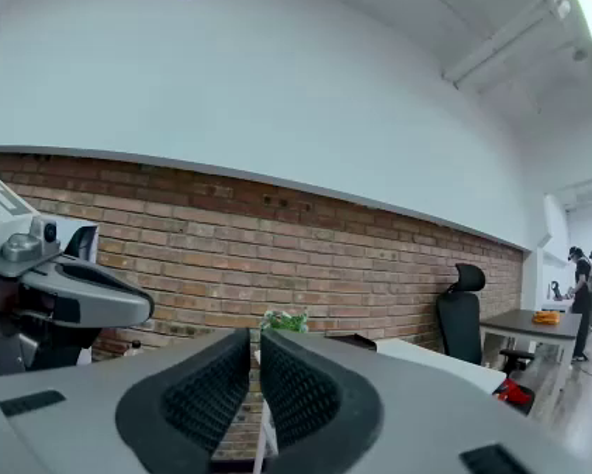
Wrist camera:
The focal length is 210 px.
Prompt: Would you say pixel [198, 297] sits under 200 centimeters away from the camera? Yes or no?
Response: yes

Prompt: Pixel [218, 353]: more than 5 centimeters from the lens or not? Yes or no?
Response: yes

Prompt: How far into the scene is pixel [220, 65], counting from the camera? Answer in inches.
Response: Close to 29.7 inches.

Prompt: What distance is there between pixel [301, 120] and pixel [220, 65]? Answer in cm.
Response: They're about 46.2 centimeters apart.

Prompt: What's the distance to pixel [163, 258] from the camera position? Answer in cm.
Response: The camera is 74.7 centimeters from pixel [163, 258].

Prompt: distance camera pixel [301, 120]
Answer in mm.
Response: Looks like 877 millimeters.

